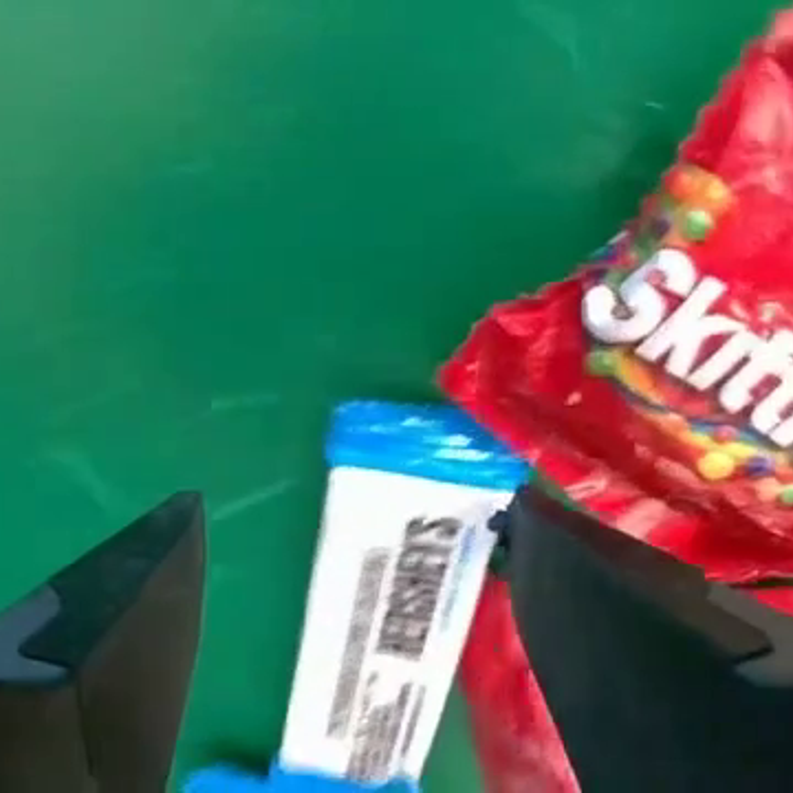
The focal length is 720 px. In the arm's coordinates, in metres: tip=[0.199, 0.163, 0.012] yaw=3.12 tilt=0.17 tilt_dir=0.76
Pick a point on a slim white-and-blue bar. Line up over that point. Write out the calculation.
Slim white-and-blue bar: pixel (390, 595)
Going straight down, the gripper lands at: (363, 493)
Error right in the image ≈ 0.005 m
Error up in the image ≈ -0.021 m
Image right, in the arm's axes = (cos(yaw), sin(yaw)) = (cos(3.12), sin(3.12)) = (-1.000, 0.022)
Image up, in the arm's axes = (-sin(yaw), cos(yaw)) = (-0.022, -1.000)
Move = error right · image right + error up · image up = 0.005 · (-1.000, 0.022) + (-0.021) · (-0.022, -1.000) = (-0.005, 0.021) m
Goal = tip + move = (0.199, 0.163) + (-0.005, 0.021) = (0.194, 0.184) m
Length of the move = √((-0.005)² + 0.021²) = 0.022 m
Lined up before the move (within 0.02 m)? 0.022 ≥ 0.02, so no
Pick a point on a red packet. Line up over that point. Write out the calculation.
Red packet: pixel (743, 397)
Going straight down, the gripper lands at: (363, 493)
Error right in the image ≈ 0.052 m
Error up in the image ≈ 0.022 m
Image right, in the arm's axes = (cos(yaw), sin(yaw)) = (cos(3.12), sin(3.12)) = (-1.000, 0.022)
Image up, in the arm's axes = (-sin(yaw), cos(yaw)) = (-0.022, -1.000)
Move = error right · image right + error up · image up = 0.052 · (-1.000, 0.022) + 0.022 · (-0.022, -1.000) = (-0.052, -0.021) m
Goal = tip + move = (0.199, 0.163) + (-0.052, -0.021) = (0.147, 0.142) m
Length of the move = √((-0.052)² + (-0.021)²) = 0.056 m
Lined up before the move (within 0.02 m)? 0.056 ≥ 0.02, so no
